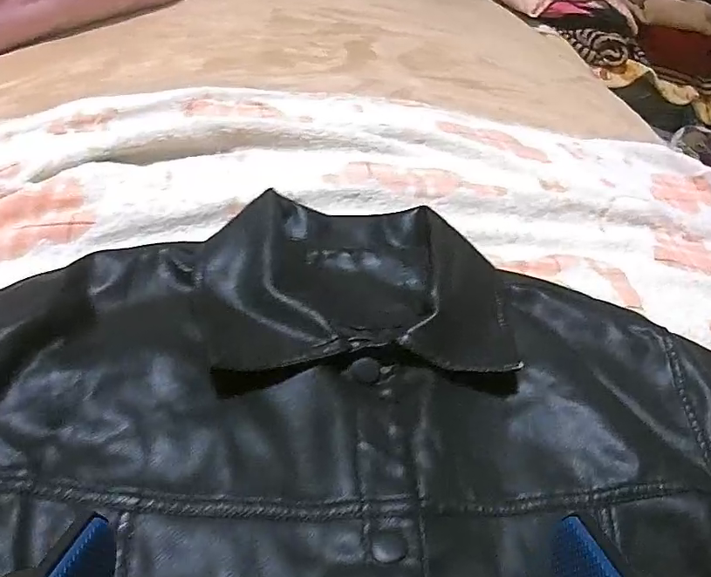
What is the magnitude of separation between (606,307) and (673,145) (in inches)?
54.77

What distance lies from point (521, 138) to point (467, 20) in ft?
2.220

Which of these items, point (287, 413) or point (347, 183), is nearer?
point (287, 413)

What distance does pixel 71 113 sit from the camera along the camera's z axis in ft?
1.507

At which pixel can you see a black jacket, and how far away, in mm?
(297, 515), 222 mm

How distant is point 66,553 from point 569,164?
0.630 m

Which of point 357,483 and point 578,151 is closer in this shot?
point 357,483

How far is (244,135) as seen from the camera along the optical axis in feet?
1.513

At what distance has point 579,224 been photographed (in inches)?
18.87

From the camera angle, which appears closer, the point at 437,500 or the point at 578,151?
the point at 437,500

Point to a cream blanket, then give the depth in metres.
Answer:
(507,201), 0.467 metres

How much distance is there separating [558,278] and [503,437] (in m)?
0.182

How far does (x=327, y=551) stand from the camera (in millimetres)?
211

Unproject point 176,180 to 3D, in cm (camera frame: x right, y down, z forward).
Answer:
(-14.0, -8.9, 40.8)

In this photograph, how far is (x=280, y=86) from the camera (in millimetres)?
608

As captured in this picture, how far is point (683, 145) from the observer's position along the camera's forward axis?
1388 mm

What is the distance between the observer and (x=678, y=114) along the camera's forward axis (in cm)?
145.0

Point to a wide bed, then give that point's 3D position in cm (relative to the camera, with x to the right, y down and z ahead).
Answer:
[350, 71], at (-0.5, -30.0, 69.6)

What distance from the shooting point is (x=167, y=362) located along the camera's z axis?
10.52 inches

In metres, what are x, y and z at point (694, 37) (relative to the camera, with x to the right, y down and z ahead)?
(1.085, -0.858, 1.351)
